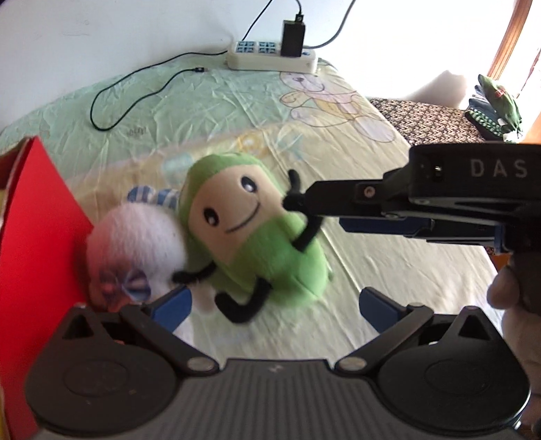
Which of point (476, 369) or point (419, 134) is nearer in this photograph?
point (476, 369)

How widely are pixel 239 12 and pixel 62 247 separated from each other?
52.3 centimetres

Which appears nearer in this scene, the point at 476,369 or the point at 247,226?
the point at 476,369

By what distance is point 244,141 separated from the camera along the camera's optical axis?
0.963ft

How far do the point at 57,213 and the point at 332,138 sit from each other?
30.4 cm

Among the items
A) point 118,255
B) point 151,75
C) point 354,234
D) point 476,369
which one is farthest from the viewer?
point 151,75

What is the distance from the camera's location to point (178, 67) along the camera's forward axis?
0.41 metres

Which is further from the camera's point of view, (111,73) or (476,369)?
(111,73)

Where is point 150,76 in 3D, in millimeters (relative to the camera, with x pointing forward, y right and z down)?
(392, -227, -269)

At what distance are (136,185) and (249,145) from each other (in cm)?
13.5

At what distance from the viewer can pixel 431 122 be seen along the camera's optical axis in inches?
24.88

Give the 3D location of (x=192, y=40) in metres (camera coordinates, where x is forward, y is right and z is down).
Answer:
(0.418, -0.162, -0.368)

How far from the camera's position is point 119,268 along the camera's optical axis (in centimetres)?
13.7

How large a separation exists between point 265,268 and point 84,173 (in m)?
0.26

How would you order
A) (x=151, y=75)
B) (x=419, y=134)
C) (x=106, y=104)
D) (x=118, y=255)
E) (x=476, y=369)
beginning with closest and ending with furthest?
1. (x=476, y=369)
2. (x=118, y=255)
3. (x=106, y=104)
4. (x=151, y=75)
5. (x=419, y=134)

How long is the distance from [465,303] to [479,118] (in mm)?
868

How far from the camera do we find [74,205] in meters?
0.16

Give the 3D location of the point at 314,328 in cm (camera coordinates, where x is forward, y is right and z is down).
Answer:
(18.4, 3.3, 8.4)

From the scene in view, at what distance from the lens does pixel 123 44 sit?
360 mm

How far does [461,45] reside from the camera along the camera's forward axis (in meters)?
0.57

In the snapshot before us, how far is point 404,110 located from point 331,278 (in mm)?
668

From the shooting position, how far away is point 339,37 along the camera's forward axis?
502 millimetres

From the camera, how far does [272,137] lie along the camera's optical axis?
30.2cm
